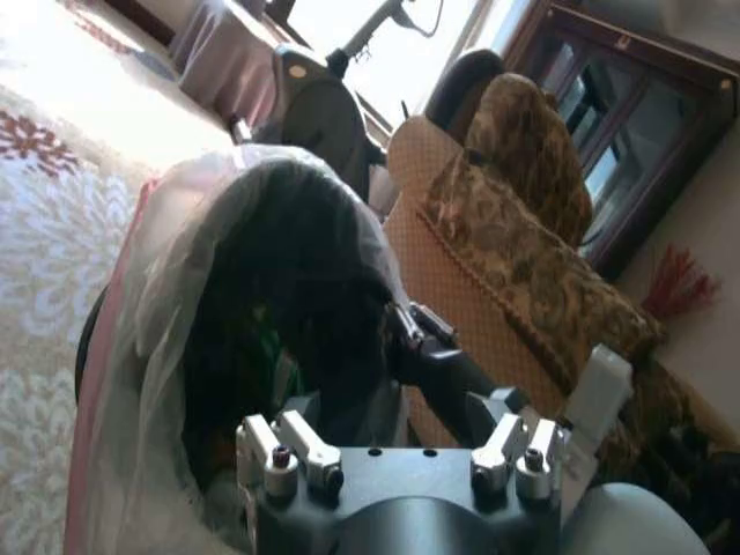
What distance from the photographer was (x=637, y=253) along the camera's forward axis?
2.794 meters

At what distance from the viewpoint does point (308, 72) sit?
6.672 ft

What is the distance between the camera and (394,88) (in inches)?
133.80

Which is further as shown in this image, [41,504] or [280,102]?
[280,102]

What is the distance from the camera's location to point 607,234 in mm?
2656

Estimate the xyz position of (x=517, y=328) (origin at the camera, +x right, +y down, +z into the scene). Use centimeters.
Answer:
(35.0, 8.5, 92.2)

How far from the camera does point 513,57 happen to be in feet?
11.382

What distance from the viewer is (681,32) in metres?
2.957

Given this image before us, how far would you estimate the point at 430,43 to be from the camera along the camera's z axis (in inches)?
131.30

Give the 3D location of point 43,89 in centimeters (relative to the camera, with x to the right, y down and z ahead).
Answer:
(-101.2, -44.2, 114.3)

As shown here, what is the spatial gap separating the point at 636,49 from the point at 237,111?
2881 millimetres

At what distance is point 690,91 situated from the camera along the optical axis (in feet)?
8.329

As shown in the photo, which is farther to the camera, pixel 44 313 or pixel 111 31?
pixel 111 31

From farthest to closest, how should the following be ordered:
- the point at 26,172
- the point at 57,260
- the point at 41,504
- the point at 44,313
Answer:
1. the point at 26,172
2. the point at 57,260
3. the point at 44,313
4. the point at 41,504

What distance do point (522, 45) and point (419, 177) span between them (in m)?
2.864

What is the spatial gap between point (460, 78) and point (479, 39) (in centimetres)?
243.9

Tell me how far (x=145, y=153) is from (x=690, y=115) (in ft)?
10.614
